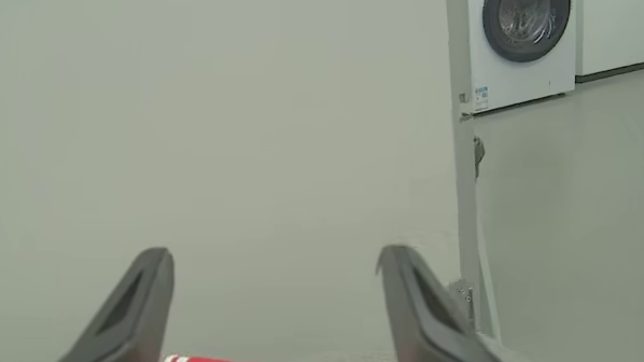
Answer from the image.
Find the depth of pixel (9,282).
Estimated at 0.578 metres.
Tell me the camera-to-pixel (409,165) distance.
Maybe 0.659 metres.
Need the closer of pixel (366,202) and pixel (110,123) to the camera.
pixel (110,123)
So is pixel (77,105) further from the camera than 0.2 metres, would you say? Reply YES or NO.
YES
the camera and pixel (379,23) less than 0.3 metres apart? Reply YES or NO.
NO
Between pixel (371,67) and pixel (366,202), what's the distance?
About 0.159 metres apart.
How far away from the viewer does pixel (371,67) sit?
Somewhere near 0.613 metres.
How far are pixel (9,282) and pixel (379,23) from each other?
Estimated: 0.516 metres.
